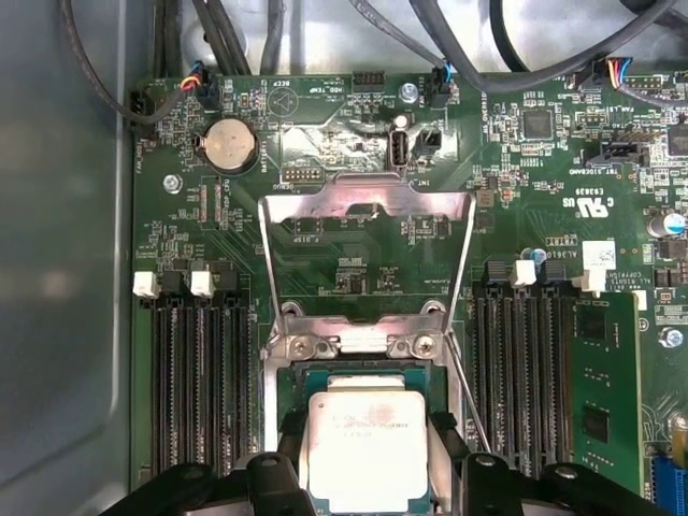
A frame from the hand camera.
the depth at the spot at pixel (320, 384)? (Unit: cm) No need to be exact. Approximately 16 cm
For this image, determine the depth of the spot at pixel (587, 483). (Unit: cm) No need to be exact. Approximately 10 cm
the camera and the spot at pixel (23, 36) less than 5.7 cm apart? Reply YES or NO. NO
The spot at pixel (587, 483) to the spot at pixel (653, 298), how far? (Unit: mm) Approximately 99 mm
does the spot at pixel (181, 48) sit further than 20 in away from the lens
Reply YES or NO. NO
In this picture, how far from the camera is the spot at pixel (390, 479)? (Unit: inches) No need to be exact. Approximately 6 in
